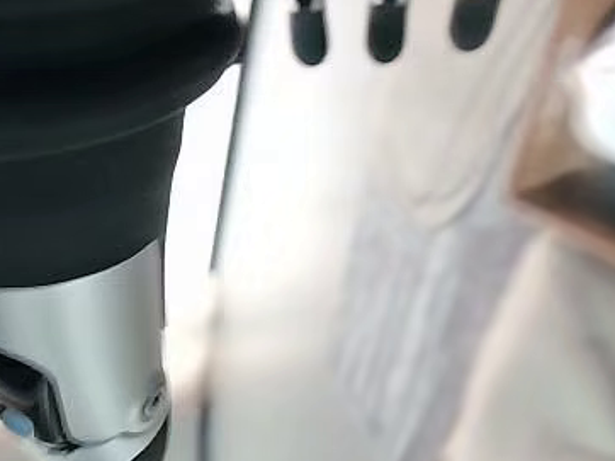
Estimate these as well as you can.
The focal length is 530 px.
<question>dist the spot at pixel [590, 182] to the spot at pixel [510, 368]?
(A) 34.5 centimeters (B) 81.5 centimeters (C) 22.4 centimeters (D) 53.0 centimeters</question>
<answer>C</answer>
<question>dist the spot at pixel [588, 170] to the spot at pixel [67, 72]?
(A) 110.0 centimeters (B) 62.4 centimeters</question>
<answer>B</answer>
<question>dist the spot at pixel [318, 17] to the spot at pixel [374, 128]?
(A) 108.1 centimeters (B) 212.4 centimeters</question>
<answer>A</answer>
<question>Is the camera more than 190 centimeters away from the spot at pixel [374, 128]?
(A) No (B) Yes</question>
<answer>A</answer>
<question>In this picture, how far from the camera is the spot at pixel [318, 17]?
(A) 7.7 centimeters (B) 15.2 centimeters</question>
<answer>B</answer>
